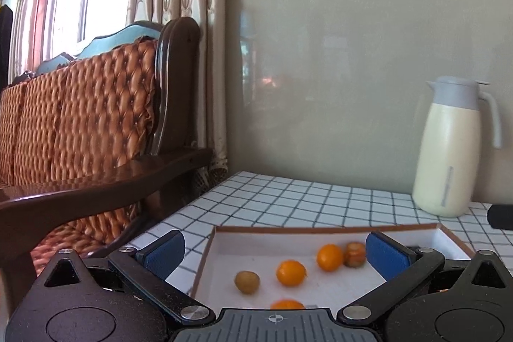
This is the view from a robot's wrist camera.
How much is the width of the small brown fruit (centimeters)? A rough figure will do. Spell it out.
Three centimetres
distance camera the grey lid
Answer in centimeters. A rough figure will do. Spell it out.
Forty-three centimetres
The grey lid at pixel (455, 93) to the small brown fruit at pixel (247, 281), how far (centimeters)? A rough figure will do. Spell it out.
Forty-eight centimetres
